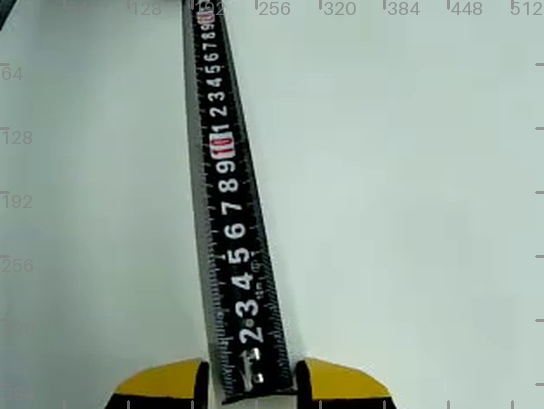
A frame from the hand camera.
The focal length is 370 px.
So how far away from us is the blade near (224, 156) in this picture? approx. 162 millimeters
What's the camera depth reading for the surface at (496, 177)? approx. 166 millimeters
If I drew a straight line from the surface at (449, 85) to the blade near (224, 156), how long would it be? approx. 138 millimeters
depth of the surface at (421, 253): approx. 150 millimeters
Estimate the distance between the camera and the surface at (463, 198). approx. 161 millimeters
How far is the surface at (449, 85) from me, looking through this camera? approx. 190 millimeters
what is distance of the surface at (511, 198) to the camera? approx. 162 millimeters
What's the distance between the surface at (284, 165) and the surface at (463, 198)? approx. 88 millimeters
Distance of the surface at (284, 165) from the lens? approx. 165 millimeters
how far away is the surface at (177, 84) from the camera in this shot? approx. 183 millimeters
